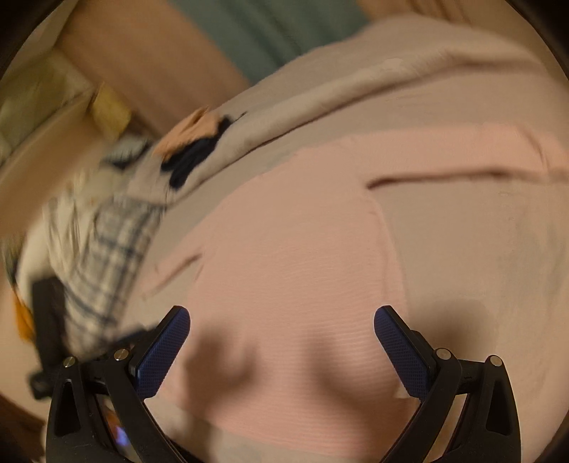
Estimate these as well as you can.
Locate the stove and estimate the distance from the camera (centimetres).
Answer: I can't answer that: there isn't a stove in the photo.
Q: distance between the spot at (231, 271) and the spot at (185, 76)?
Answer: Around 126.5 cm.
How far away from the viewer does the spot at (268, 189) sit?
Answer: 33.8 cm from the camera.
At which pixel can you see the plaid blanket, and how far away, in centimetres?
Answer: (103, 256), 56.8 cm
